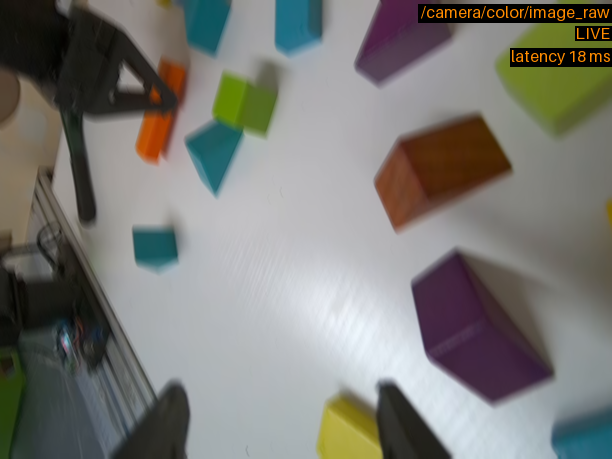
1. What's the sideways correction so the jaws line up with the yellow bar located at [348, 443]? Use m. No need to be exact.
Right: 0.04 m
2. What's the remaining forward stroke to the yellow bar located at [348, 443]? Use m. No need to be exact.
0.05 m
